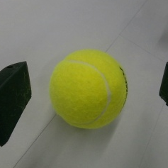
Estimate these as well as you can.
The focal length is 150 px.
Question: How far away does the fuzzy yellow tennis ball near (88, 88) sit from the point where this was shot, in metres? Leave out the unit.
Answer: 0.102

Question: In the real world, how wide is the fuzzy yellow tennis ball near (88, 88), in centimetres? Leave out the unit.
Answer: 5.9

